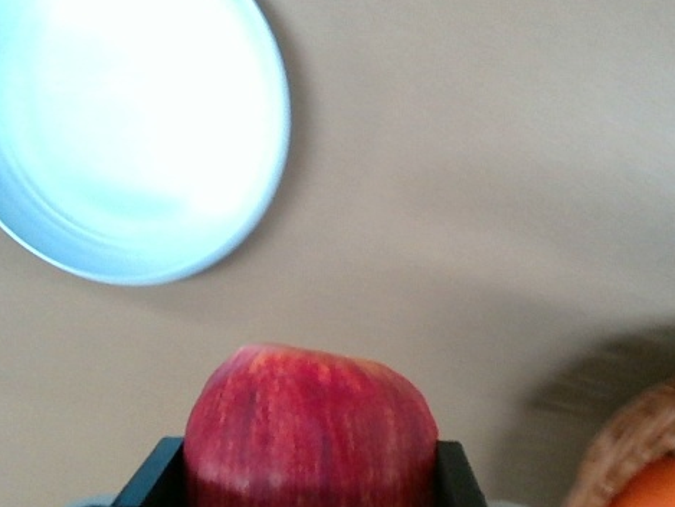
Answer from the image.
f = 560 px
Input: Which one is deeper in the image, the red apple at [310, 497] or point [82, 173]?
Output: point [82, 173]
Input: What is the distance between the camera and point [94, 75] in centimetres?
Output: 32.7
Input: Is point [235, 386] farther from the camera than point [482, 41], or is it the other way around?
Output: point [482, 41]
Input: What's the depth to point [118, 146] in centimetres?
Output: 33.6
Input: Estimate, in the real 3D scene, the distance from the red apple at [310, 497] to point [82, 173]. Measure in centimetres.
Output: 28.5
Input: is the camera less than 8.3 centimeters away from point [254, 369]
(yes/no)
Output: No
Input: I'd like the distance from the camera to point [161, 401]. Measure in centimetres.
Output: 38.5
